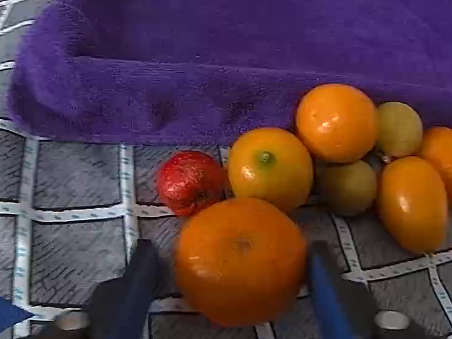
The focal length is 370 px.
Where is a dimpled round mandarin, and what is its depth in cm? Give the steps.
Pixel: (241, 261)
Endpoints: (172, 260), (305, 260)
Size in pixels = 305 - 172 = 133 px
True size ~ 3.9 cm
Distance = focal length * true size / size in pixels = 370 * 3.9 / 133 = 10.8 cm
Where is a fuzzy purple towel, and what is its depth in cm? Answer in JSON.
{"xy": [268, 37], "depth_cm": 21.5}
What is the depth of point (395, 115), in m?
0.146
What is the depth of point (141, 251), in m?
0.107
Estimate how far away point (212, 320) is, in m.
0.105
